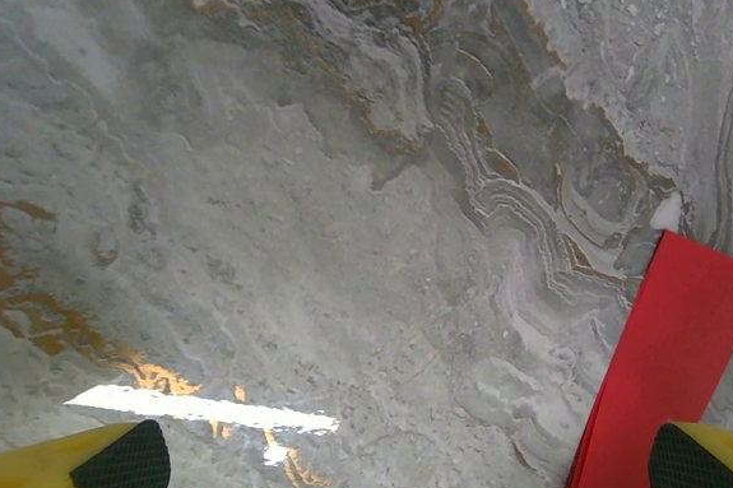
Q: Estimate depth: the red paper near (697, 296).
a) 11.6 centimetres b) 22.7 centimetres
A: b
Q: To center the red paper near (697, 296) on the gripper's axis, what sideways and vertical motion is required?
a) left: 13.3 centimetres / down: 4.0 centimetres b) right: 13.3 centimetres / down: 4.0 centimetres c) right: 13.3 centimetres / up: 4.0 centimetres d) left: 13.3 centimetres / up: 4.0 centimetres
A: b
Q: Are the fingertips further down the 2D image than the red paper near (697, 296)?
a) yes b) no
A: a
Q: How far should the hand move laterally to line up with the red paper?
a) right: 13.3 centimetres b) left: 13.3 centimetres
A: a
